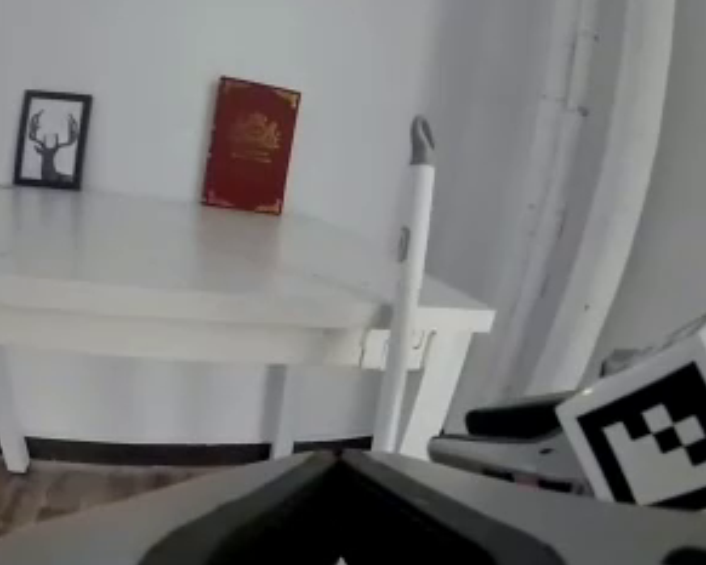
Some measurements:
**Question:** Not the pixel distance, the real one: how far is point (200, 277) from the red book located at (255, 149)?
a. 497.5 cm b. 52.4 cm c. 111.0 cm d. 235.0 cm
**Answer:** b.

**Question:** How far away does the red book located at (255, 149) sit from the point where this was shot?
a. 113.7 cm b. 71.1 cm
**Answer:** b.

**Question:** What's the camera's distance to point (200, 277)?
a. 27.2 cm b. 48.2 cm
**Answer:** a.

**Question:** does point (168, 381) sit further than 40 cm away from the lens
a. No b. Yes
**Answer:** b.

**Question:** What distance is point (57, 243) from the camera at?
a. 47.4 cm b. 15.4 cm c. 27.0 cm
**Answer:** c.

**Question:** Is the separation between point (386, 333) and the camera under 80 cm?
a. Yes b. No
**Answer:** a.

